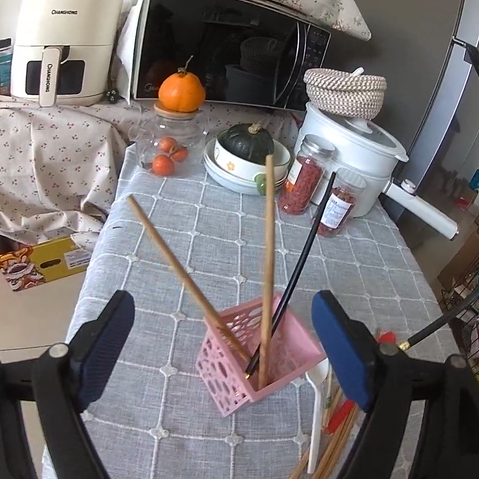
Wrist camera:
Q: Is there more horizontal room between the cream air fryer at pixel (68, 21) and the left edge of the photo than between it and the right edge? Format: JSON
A: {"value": "no"}
Q: Which is horizontally closer to the right edge of the image, the cream air fryer or the squash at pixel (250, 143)? Format: JSON
A: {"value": "the squash"}
